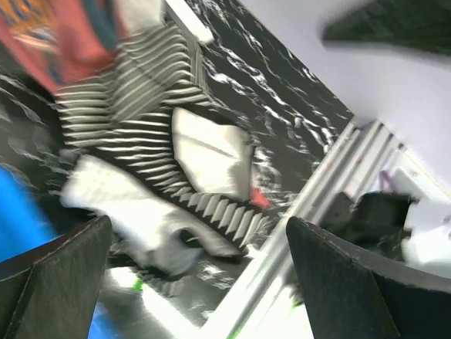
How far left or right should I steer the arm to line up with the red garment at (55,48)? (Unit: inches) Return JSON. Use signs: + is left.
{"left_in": 6.3}
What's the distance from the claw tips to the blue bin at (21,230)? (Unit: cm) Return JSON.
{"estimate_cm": 17.5}
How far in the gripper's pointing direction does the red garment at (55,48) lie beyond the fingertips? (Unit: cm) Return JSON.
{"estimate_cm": 23.7}
